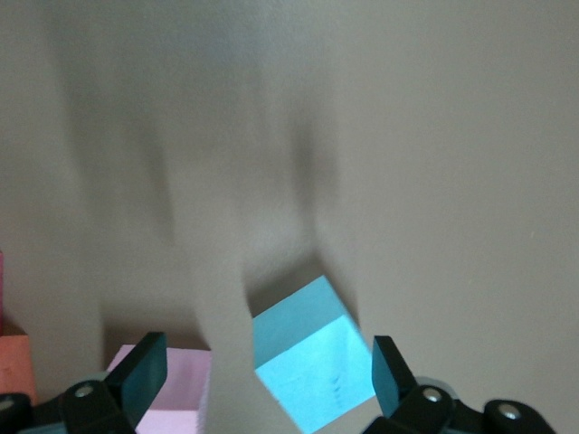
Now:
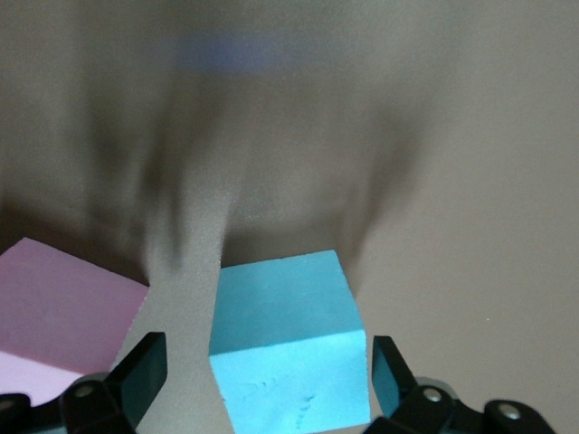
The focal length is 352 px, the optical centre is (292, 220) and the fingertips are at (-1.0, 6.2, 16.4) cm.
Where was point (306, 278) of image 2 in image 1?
[307, 300]
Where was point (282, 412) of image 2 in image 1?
[323, 398]
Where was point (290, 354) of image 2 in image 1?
[306, 350]
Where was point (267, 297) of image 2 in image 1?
[285, 321]
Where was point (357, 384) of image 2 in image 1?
[364, 357]
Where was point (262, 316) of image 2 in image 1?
[283, 334]
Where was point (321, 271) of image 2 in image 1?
[316, 291]
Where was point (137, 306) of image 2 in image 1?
[207, 367]
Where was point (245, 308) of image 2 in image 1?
[272, 334]
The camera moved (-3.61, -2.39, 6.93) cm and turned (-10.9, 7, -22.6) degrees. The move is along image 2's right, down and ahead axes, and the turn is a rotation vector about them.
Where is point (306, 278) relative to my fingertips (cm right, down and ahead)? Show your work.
Same point in image 1: (307, 300)
Lens distortion: small
Without the rotation = (307, 300) rotated by (10.9, -7, 22.6) degrees = (247, 225)
Disparity in x = 247 - 306 = -59 px
Pixels from centre = 247 - 292 = -45 px
Depth = (focal length * move right - pixels from centre * move ahead) / disparity = (352 * (-3.61) - (-45) * 6.93) / (-59) = (-1270.72 - (-311.85)) / (-59) = -958.87 / (-59) = 16.3 cm
Right of the camera = (x - centre x) * depth / focal length = (306 - 292) * 16.3 / 352 = 0.6 cm
Down from the camera = (y - centre y) * depth / focal length = (278 - 220) * 16.3 / 352 = 2.7 cm
From the fingertips = (right, down, depth) - fingertips = (0.6, 2.7, 16.3) - (-1.0, 6.2, 16.4) = (1.6, -3.5, -0.1) cm
Between the fingers? no
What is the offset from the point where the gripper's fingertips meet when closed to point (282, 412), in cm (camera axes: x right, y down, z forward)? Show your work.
Same point in image 1: (323, 398)
Lens distortion: small
Without the rotation = (323, 398) rotated by (10.9, -7, 22.6) degrees = (227, 313)
Disparity in y = 313 - 412 = -99 px
Pixels from centre = 313 - 220 = 93 px
Depth = (focal length * move down - pixels from centre * move ahead) / disparity = (352 * (-2.39) - 93 * 6.93) / (-99) = (-841.28 - 644.49) / (-99) = -1485.77 / (-99) = 15.0 cm
Right of the camera = (x - centre x) * depth / focal length = (282 - 292) * 15.0 / 352 = -0.4 cm
Down from the camera = (y - centre y) * depth / focal length = (412 - 220) * 15.0 / 352 = 8.2 cm
From the fingertips = (right, down, depth) - fingertips = (-0.4, 8.2, 15.0) - (-1.0, 6.2, 16.4) = (0.6, 2.0, -1.4) cm
Between the fingers? no
